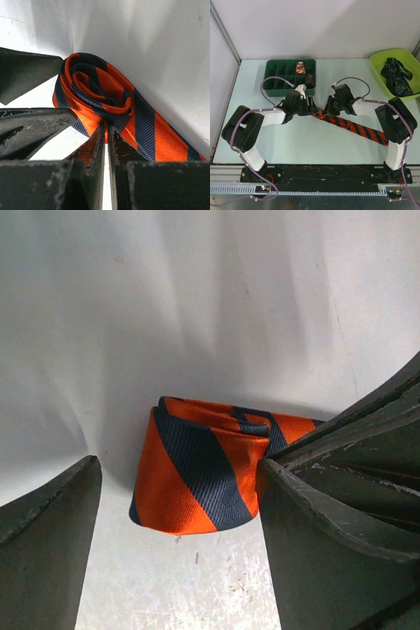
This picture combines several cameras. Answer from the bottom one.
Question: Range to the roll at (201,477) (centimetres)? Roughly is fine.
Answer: 15 centimetres

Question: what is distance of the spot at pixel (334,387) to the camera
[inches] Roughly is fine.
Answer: 10 inches

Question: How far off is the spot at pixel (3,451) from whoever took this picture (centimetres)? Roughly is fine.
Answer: 14 centimetres

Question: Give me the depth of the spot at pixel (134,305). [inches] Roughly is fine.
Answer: 6 inches

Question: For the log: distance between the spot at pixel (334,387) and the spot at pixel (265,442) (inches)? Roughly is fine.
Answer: 4 inches

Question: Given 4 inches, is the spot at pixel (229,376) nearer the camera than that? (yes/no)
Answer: no

